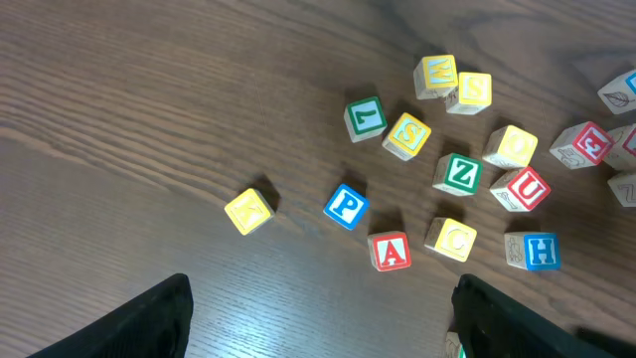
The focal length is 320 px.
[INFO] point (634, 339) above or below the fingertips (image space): below
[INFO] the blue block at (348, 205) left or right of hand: right
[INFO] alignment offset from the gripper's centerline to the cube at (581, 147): 23.6 cm to the right / 2.9 cm down
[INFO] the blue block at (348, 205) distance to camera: 28.0 cm
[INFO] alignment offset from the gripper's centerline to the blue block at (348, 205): 2.5 cm to the right / 7.1 cm down
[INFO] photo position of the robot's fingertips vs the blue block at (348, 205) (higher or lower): lower
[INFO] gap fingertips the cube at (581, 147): 31.2 cm
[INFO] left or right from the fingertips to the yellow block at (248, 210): left
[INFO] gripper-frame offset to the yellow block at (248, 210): 6.1 cm to the left / 7.4 cm down / 16.7 cm forward
